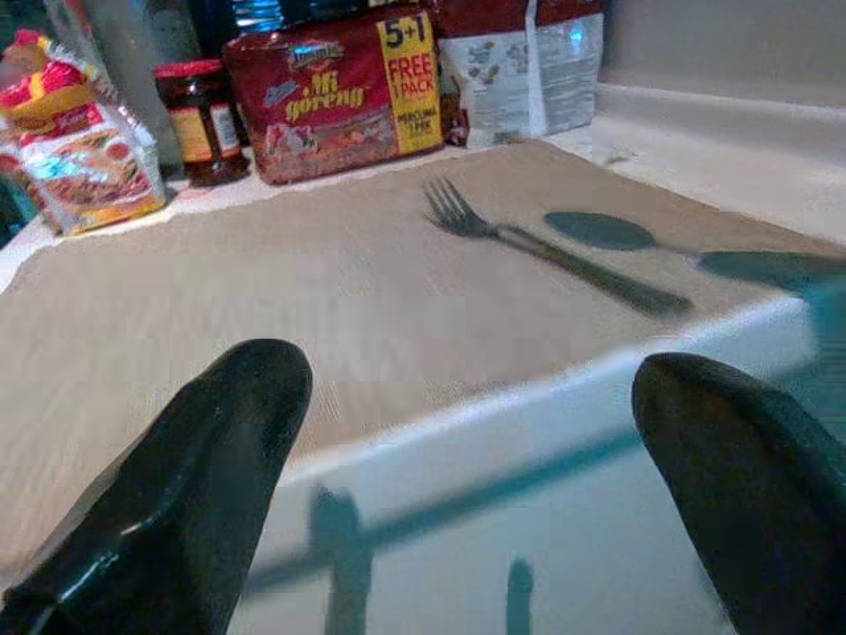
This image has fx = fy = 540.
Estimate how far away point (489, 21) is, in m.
0.470
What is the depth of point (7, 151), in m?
0.400
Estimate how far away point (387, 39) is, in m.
0.462
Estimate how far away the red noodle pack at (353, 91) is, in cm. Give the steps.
Actual span: about 17.8 cm
Edges: (241, 115), (438, 73)
Span in the image = sqrt((438 - 241)^2 + (115 - 73)^2) = 201 px
Depth = focal length * actual span / span in the image = 540 * 17.8 / 201 = 47.8 cm
